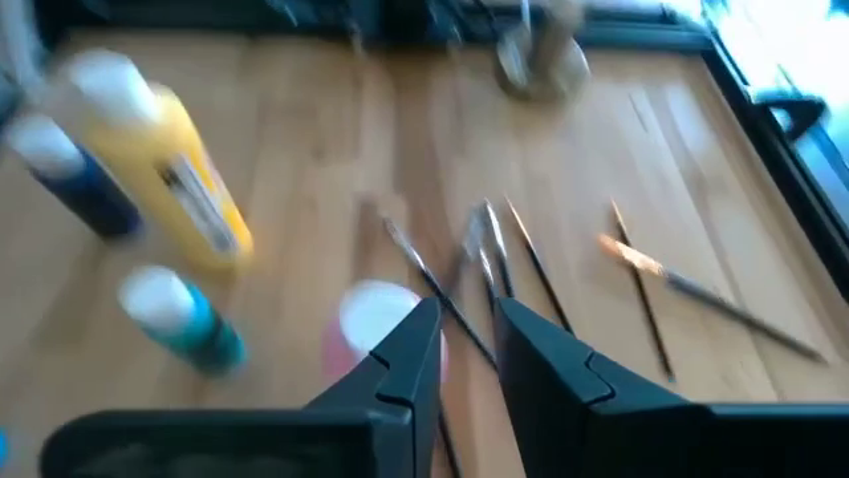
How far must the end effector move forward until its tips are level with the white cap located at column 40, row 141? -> The white cap located at column 40, row 141: 16.7 cm.
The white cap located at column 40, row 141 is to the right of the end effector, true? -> no
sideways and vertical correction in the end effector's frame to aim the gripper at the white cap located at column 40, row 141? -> Shift 25.0 cm to the left and 2.0 cm up.
